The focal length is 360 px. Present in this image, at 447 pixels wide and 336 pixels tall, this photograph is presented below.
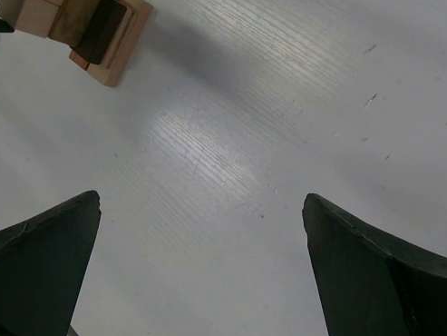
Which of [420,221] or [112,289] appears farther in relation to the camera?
[112,289]

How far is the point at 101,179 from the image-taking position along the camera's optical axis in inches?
14.52

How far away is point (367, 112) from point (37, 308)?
23.7 cm

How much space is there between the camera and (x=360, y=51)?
25.8 centimetres

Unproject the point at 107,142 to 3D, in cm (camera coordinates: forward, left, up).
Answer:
(36.4, 12.0, 2.7)

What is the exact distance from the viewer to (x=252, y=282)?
0.303 metres

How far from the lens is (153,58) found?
0.335m

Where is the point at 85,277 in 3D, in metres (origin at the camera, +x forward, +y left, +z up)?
(0.385, 0.150, -0.119)

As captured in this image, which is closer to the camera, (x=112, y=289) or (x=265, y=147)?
(x=265, y=147)

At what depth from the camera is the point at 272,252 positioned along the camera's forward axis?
294mm

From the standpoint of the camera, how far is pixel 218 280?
31.7 cm

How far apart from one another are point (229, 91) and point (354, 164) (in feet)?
0.386

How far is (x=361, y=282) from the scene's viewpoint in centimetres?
9.2

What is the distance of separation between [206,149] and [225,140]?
21 millimetres

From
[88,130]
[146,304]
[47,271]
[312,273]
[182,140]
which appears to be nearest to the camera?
[47,271]

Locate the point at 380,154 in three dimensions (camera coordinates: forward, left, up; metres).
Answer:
(0.257, -0.112, 0.009)

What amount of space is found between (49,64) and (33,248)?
1.186 feet

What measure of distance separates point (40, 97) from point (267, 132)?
27.8 cm

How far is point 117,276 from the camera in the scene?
366mm

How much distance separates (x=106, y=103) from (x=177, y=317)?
0.729ft

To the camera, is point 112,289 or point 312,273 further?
point 112,289

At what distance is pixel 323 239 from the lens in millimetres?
123

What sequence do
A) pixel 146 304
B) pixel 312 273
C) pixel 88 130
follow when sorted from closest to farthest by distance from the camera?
1. pixel 312 273
2. pixel 146 304
3. pixel 88 130
